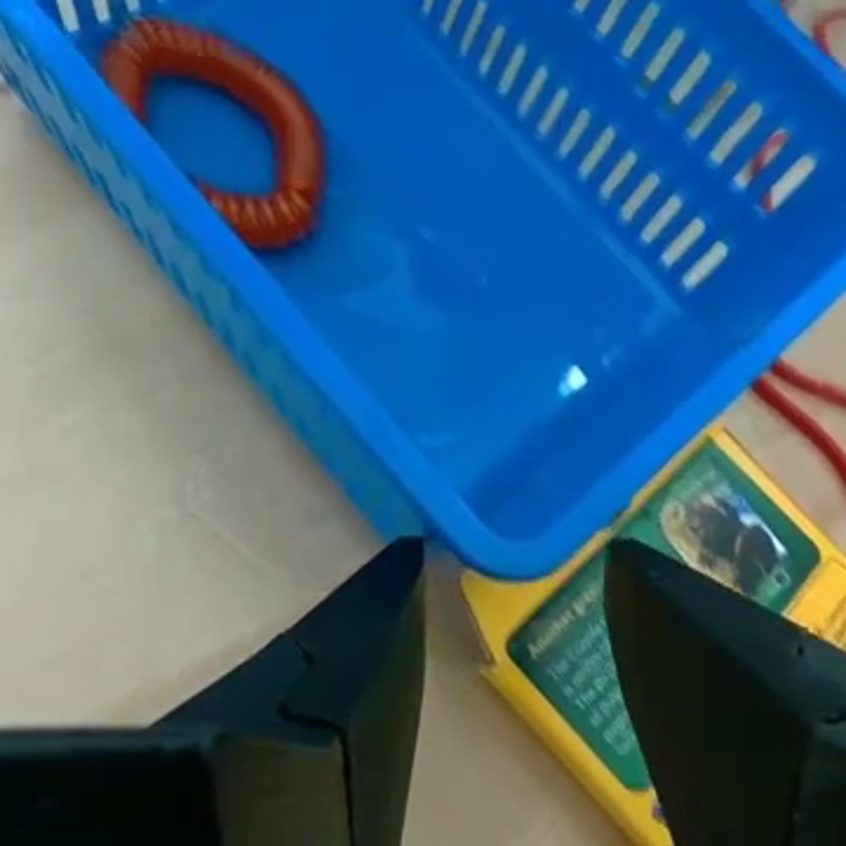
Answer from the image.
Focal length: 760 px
In tool terms, how much left/right and up/down until the tool tip points at the blue basket at (466, 262)?
1: 6 millimetres left, 33 millimetres up 2: 6 millimetres left, 33 millimetres down
Answer: 1: 6 millimetres left, 33 millimetres up
You're trying to reach the yellow packet at (767, 536). Move left or right?
1: left 2: right
Answer: 2: right
What's the camera depth reading for the yellow packet at (767, 536)?
1: 42 millimetres 2: 23 millimetres 3: 78 millimetres 4: 145 millimetres
Answer: 4: 145 millimetres
Robot, how far forward along the gripper's axis is the blue basket at (466, 262) from your fingertips?
1: 109 millimetres 2: 70 millimetres
Answer: 2: 70 millimetres
